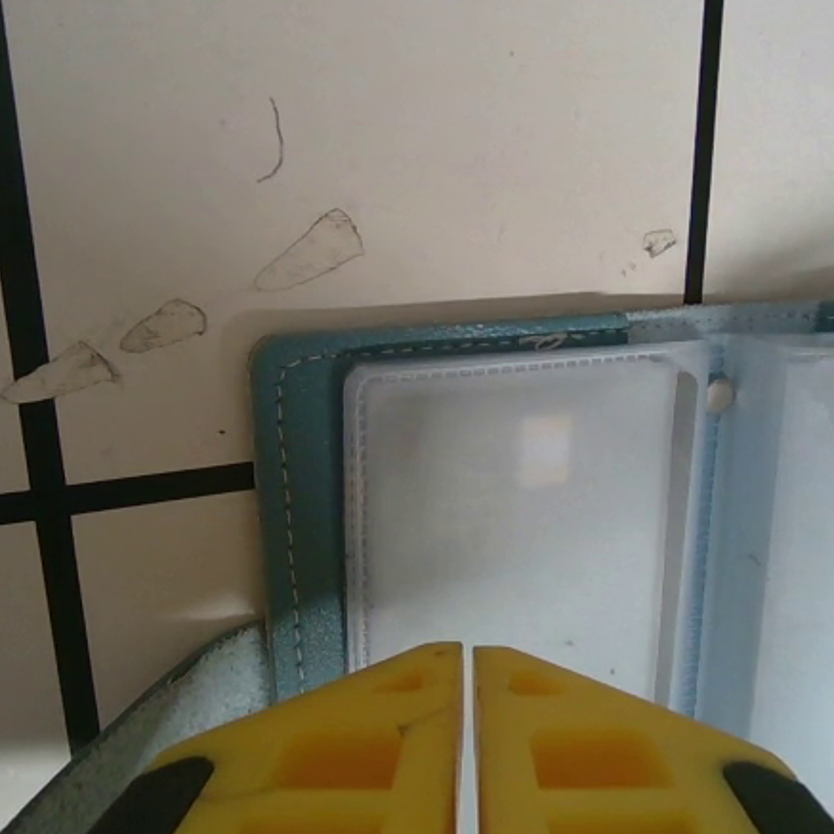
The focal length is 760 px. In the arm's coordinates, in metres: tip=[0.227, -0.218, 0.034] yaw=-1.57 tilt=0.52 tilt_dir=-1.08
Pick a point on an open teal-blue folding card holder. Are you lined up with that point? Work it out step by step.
Open teal-blue folding card holder: at (294, 516)
Spot straight below the gripper: (408, 611)
Error right in the picture ≈ -0.015 m
Error up in the picture ≈ 0.016 m
Picture right, in the arm's axes = (cos(yaw), sin(yaw)) = (cos(-1.57), sin(-1.57)) = (0.001, -1.000)
Picture up, in the arm's axes = (-sin(yaw), cos(yaw)) = (1.000, 0.001)
Move = error right × picture right + error up × picture up = -0.015 × (0.001, -1.000) + 0.016 × (1.000, 0.001) = (0.016, 0.015) m
Goal = tip + move = (0.227, -0.218) + (0.016, 0.015) = (0.243, -0.203) m
Length of the move = √(0.016² + 0.015²) = 0.022 m
Lined up (within 0.02 m)? 0.022 ≥ 0.02, so no
